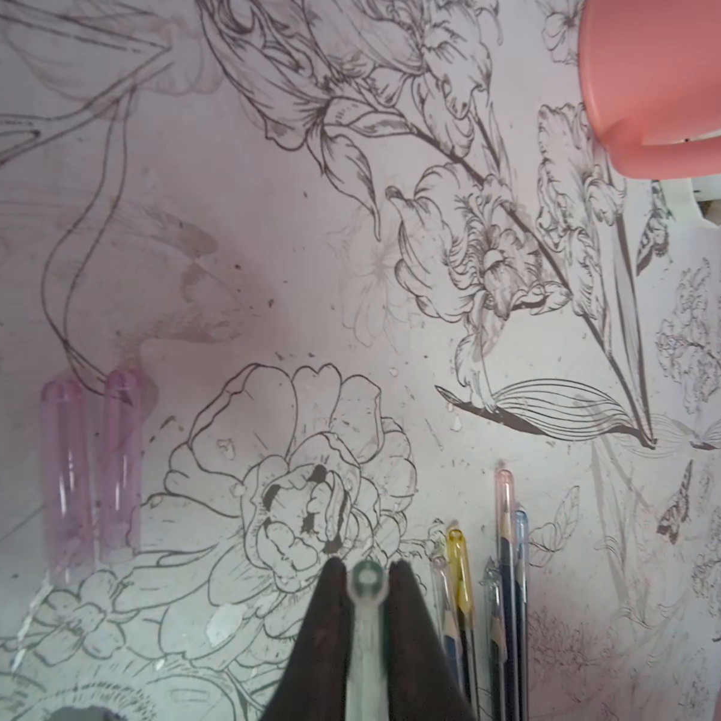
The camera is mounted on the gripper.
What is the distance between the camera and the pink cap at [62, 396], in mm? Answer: About 102mm.
